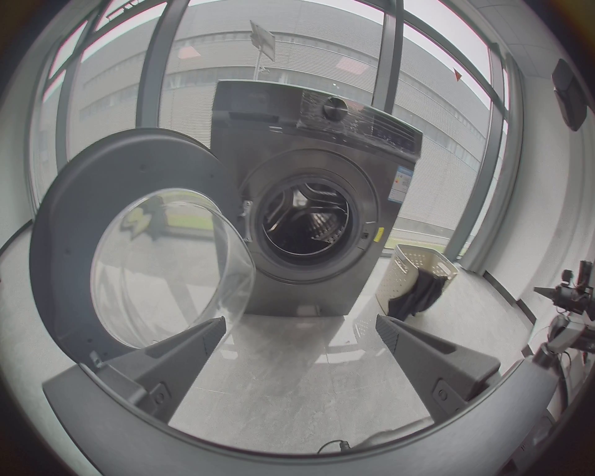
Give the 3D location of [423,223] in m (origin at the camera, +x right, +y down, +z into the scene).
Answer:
(1.194, -0.131, 1.282)

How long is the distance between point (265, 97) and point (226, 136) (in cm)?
13.0

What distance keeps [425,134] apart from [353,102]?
109.3 cm

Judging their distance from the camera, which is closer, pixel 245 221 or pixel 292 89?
pixel 292 89

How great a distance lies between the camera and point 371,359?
56.2cm

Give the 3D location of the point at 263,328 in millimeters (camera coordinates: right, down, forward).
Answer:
(-144, 397, 638)

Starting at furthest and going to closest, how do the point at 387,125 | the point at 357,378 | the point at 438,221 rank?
1. the point at 438,221
2. the point at 357,378
3. the point at 387,125

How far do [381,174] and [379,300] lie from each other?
29.59 inches

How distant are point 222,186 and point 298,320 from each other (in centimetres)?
65.6

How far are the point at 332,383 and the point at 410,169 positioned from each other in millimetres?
788

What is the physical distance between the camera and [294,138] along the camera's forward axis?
1.155 feet

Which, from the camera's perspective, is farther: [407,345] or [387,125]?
[387,125]

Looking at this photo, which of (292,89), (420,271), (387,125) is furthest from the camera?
(420,271)

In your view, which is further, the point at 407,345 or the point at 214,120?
the point at 214,120

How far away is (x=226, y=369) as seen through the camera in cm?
45.6

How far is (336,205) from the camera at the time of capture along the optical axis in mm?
503

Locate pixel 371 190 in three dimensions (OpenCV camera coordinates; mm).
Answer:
(216, -139, 436)

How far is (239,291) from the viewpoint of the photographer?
343mm

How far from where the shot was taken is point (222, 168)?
0.281m

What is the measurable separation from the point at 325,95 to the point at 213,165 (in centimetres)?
31.0

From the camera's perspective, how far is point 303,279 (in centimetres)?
58.9

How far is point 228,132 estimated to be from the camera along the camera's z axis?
1.079 feet

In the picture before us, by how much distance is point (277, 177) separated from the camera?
1.328ft
